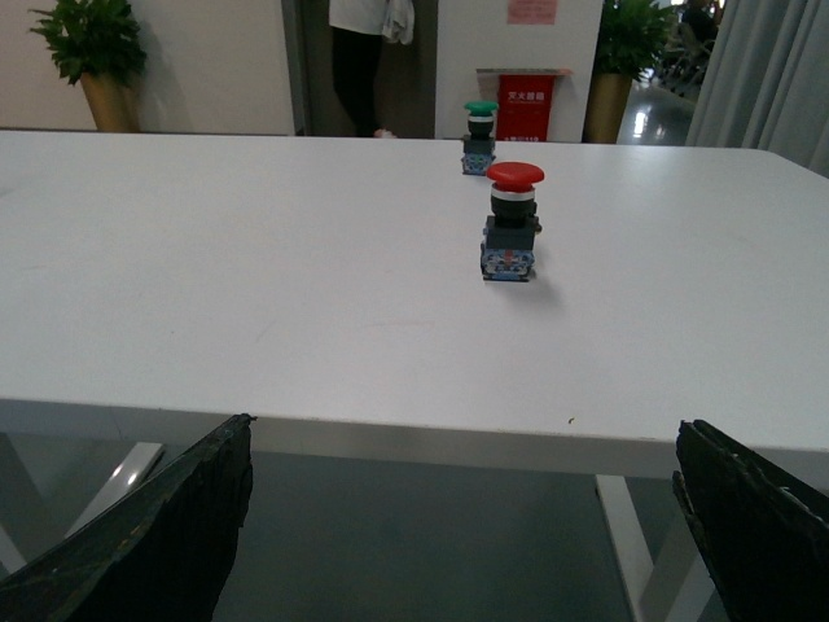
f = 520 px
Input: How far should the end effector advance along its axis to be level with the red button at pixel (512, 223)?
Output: In the gripper's forward direction, the gap from the tips to the red button at pixel (512, 223) measures 24.4cm.
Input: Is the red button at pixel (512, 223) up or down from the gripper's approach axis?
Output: For pointing at the red button at pixel (512, 223), the required vertical shift in the gripper frame is down.
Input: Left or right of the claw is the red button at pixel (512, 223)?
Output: In this image, the red button at pixel (512, 223) sits on the gripper's right.
